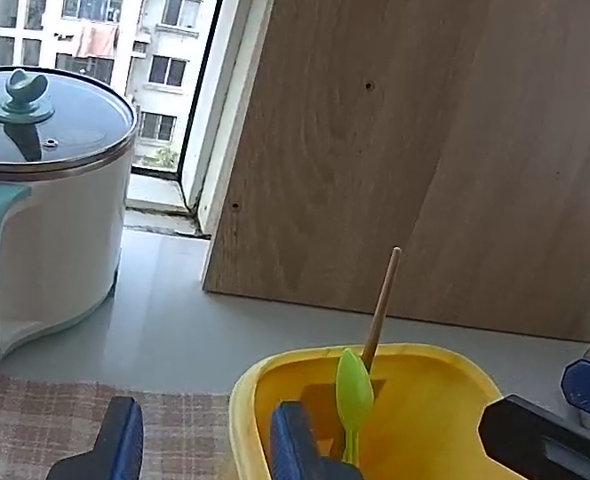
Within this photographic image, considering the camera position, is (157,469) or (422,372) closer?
(422,372)

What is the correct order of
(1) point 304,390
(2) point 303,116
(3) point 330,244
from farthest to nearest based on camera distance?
1. (3) point 330,244
2. (2) point 303,116
3. (1) point 304,390

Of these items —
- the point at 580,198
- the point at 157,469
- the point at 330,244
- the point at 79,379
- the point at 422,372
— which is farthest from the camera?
the point at 580,198

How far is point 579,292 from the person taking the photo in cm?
58.4

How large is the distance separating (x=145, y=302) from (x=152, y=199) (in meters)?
0.134

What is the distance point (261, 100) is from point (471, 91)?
18.0 centimetres

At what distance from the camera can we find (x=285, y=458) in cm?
9.9

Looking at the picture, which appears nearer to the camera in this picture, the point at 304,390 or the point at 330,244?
the point at 304,390

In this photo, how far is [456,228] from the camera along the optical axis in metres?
0.500

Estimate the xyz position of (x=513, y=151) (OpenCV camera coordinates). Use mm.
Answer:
(203, -82, 474)

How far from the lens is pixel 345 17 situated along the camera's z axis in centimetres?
38.9

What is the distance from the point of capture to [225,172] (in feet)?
1.508

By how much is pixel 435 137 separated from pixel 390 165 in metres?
0.047

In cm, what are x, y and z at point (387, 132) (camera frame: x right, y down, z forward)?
(7.8, -8.8, 44.1)

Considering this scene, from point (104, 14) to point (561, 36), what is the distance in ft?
1.374

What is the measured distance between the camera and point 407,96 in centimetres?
42.9

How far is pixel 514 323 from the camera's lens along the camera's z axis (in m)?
0.580

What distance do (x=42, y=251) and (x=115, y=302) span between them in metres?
0.122

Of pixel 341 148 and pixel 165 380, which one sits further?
pixel 341 148

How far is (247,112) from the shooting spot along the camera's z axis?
16.14 inches

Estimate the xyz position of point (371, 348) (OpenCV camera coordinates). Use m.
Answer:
(0.037, 0.051, 0.256)

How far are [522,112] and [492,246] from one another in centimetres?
13.5

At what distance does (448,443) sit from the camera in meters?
0.283
